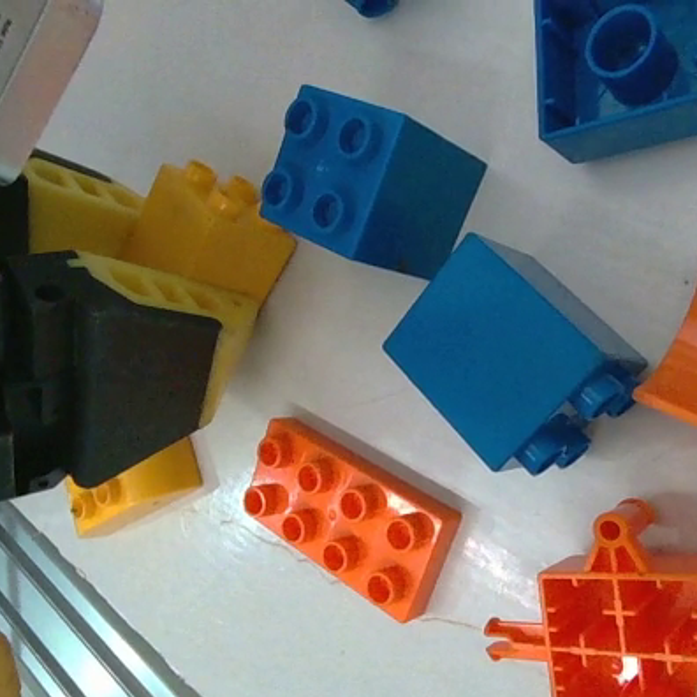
<question>Should a hand pushing the blue brick seen at (630, 71) toward the gripper rest on its right side, camera's view?</question>
<answer>Yes</answer>
<question>Turning the image 90 degrees counterclockwise, in which half would the blue brick seen at (630, 71) land, bottom or top?</question>
<answer>Top</answer>
<question>Treating the image as a 2D array with row 0 at the bottom, is the blue brick seen at (630, 71) in a higher-numbered row than the small blue block seen at (365, 183)?</question>
<answer>Yes</answer>
<question>If a horizontal line sweeps down the photo from its top edge, which would it touch first, the small blue block seen at (365, 183) or the blue brick seen at (630, 71)?</question>
<answer>The blue brick</answer>
